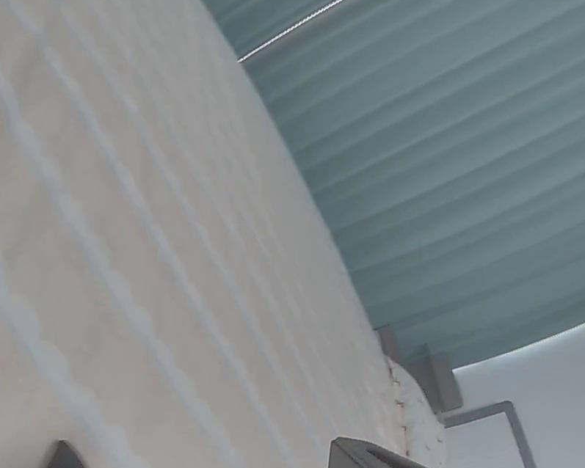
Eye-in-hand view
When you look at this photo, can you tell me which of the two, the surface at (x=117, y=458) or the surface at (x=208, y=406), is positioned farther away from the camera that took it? Given the surface at (x=117, y=458) and the surface at (x=208, y=406), the farther one from the lens is the surface at (x=208, y=406).
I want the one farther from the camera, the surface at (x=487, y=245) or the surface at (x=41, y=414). Of the two, the surface at (x=487, y=245) and the surface at (x=41, y=414), the farther is the surface at (x=487, y=245).
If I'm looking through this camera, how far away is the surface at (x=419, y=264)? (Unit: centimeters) The range from the camera to the surface at (x=419, y=264) is 169 cm.
